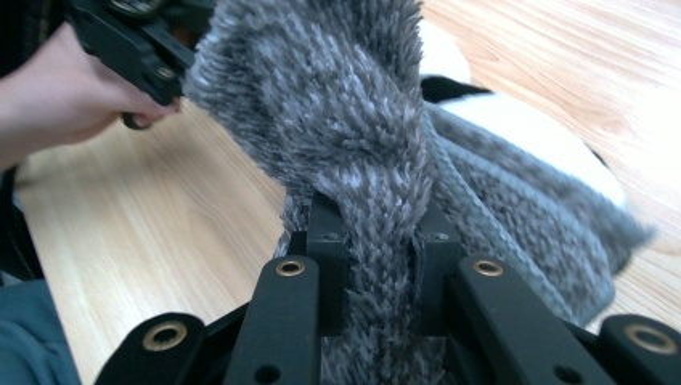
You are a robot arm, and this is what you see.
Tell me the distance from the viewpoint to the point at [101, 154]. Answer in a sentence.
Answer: Looking through the camera, the point at [101, 154] is about 13.5 in away.
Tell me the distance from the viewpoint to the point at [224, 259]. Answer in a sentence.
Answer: Looking through the camera, the point at [224, 259] is about 10.5 in away.
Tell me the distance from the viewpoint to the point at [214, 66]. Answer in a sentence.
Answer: Looking through the camera, the point at [214, 66] is about 3.4 in away.
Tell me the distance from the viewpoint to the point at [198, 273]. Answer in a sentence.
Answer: Looking through the camera, the point at [198, 273] is about 10.5 in away.
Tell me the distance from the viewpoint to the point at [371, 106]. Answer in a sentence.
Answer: Looking through the camera, the point at [371, 106] is about 3.2 in away.
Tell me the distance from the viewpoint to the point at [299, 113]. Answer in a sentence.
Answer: Looking through the camera, the point at [299, 113] is about 3.3 in away.
